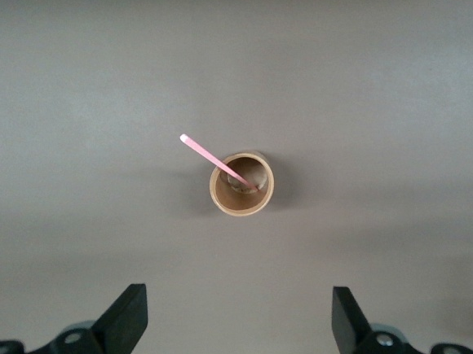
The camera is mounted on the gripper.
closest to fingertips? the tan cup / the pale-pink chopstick the pale-pink chopstick
